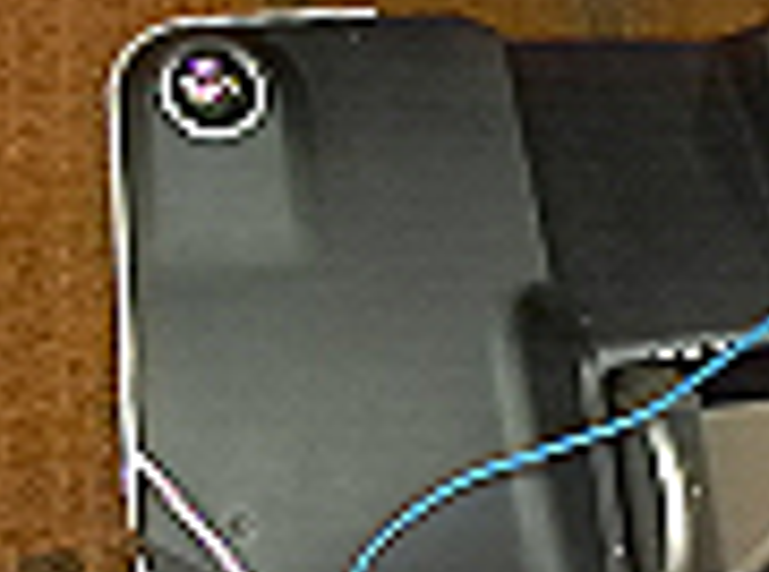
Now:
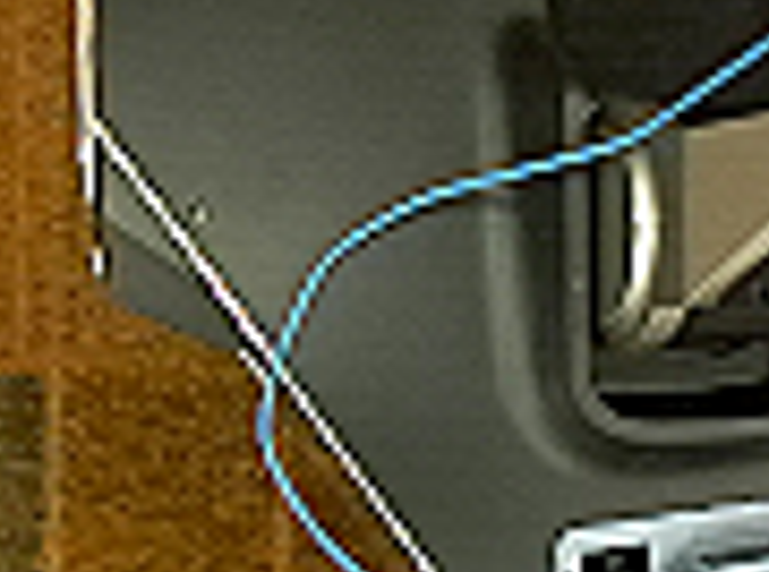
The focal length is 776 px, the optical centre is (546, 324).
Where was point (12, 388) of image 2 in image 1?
[49, 566]
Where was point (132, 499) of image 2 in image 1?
out of view
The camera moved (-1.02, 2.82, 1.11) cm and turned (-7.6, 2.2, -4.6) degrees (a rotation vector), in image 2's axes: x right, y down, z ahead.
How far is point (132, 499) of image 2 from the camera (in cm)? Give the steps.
In image 1: out of view, so can't triangulate
Depth ≈ 64.5 cm
